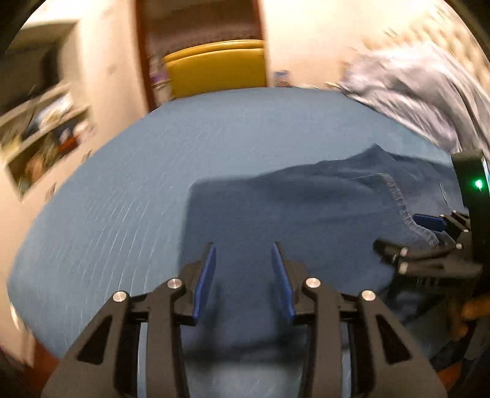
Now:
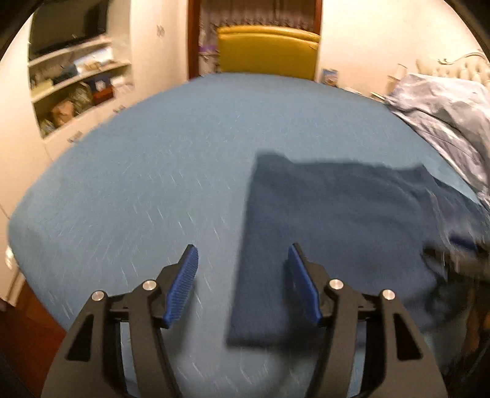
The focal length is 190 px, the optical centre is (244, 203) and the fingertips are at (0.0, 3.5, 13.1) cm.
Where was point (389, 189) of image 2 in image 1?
[337, 187]
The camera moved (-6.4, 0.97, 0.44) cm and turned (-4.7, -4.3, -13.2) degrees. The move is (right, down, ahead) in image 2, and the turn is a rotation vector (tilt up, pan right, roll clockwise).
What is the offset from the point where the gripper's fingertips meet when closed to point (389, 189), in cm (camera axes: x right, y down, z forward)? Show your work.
In image 1: (337, 187)
Lens distortion: too large to triangulate
Depth by eye: about 22.3 cm
Right of the camera: about 21.8 cm
Down from the camera: about -2.0 cm
Offset = (right, down, depth) - fingertips = (21.8, -2.0, 22.3) - (0.0, 3.5, 13.1) = (21.8, -5.5, 9.2) cm
Between the fingers? no
